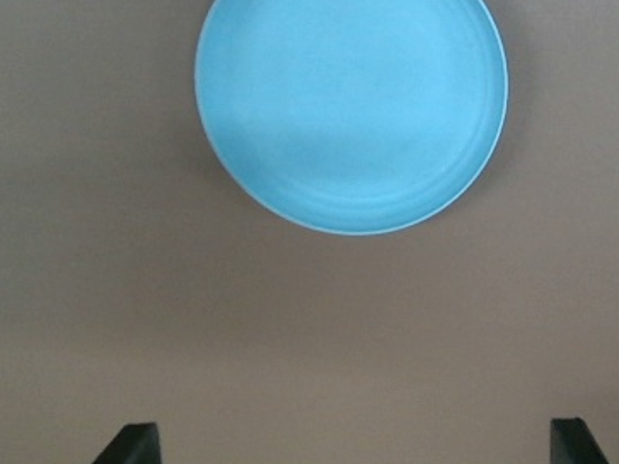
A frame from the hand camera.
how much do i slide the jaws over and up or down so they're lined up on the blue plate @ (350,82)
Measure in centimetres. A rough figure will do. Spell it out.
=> left: two centimetres, up: ten centimetres
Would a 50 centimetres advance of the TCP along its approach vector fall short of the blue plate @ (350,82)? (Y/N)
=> N
